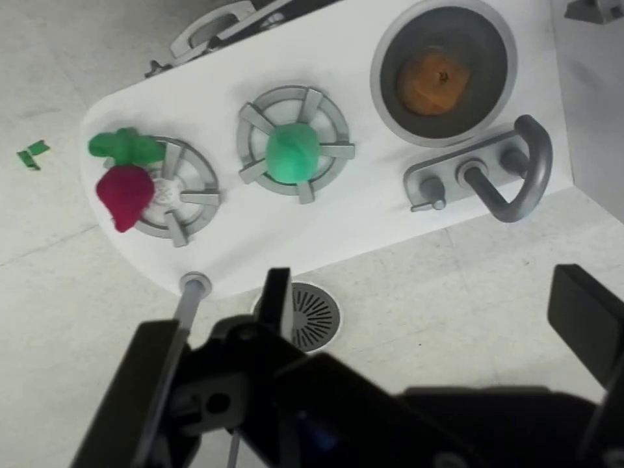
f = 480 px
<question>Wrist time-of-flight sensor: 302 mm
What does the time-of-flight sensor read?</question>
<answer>The time-of-flight sensor reads 302 mm.</answer>
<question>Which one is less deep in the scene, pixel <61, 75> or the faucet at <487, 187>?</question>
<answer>The faucet at <487, 187>.</answer>
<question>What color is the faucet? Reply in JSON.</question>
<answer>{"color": "gray"}</answer>
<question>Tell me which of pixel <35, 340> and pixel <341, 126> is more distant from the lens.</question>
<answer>Pixel <35, 340>.</answer>
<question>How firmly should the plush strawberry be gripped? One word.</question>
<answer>Gently</answer>
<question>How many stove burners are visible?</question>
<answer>There are two stove burners.</answer>
